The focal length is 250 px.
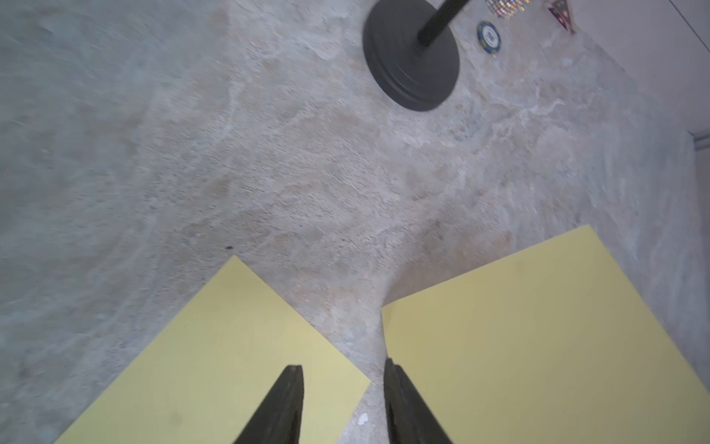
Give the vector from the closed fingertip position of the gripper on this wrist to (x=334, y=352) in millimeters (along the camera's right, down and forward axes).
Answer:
(-8, 36, 93)

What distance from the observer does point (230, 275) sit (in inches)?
6.68

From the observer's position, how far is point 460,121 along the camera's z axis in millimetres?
272

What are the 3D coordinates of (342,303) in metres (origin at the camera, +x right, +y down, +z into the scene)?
(-0.002, 0.053, 0.196)

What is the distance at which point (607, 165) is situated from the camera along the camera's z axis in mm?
375

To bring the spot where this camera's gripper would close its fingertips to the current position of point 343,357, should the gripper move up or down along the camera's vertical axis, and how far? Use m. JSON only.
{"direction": "down", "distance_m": 0.040}

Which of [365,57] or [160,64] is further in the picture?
[365,57]

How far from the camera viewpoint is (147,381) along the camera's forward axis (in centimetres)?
14.6

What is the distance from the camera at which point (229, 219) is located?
174 mm

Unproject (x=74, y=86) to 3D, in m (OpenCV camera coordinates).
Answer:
(-0.166, -0.083, 0.152)

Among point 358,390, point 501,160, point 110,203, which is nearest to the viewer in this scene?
point 110,203

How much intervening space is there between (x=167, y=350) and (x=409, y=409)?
153 millimetres

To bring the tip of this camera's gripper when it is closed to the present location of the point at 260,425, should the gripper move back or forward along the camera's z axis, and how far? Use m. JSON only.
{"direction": "back", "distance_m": 0.031}

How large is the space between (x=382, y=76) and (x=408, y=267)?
169 millimetres

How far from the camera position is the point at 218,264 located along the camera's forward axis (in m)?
0.168

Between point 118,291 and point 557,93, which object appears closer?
point 118,291

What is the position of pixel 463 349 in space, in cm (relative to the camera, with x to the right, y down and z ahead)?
(7.5, 7.0, 15.7)

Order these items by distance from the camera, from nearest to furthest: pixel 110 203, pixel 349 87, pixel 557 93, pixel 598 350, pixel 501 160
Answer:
1. pixel 598 350
2. pixel 110 203
3. pixel 349 87
4. pixel 501 160
5. pixel 557 93

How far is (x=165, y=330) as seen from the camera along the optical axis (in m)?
0.153

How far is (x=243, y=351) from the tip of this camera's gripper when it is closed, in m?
0.102

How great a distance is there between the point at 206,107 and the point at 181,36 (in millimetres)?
51

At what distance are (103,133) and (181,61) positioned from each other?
0.069 m

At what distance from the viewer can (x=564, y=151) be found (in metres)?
0.338

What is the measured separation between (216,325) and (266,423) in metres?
0.119

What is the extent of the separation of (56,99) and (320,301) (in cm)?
20.2

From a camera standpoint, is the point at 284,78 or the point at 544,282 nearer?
the point at 544,282

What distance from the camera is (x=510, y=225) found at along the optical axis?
280 millimetres
